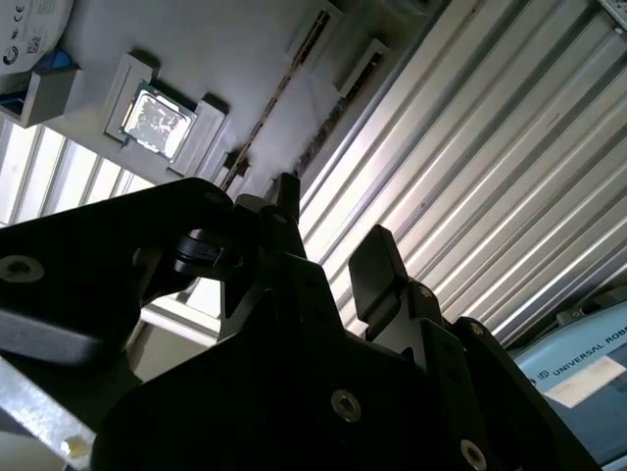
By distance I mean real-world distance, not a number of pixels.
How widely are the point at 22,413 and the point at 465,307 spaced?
0.336 meters

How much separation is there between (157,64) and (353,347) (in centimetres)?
21.8

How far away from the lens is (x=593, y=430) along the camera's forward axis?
0.376 m

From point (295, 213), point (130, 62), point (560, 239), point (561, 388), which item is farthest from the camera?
point (561, 388)

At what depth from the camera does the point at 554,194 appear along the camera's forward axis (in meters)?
0.286

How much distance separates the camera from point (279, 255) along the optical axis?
95mm

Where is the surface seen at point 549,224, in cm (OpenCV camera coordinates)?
(18.4, -0.9, 29.9)

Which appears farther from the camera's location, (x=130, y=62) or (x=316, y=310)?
(x=130, y=62)

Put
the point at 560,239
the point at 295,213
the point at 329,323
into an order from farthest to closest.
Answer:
the point at 560,239
the point at 295,213
the point at 329,323

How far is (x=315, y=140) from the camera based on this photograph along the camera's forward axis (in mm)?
256

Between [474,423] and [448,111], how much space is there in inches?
8.87

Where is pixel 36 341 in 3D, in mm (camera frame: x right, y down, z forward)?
(-43, 17, 60)

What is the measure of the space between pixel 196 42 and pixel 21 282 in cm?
20.2

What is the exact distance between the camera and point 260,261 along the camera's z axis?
10.2cm

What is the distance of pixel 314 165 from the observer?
264 millimetres

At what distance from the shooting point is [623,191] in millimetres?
285

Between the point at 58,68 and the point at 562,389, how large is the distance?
44.9 cm

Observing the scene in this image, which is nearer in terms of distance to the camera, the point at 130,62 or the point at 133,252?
the point at 133,252

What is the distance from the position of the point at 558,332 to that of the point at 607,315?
3.6 cm

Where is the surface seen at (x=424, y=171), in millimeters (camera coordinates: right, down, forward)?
(80, -46, 276)

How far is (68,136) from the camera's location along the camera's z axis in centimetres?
25.0

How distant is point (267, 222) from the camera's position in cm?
10.8

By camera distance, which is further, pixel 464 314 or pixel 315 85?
pixel 464 314
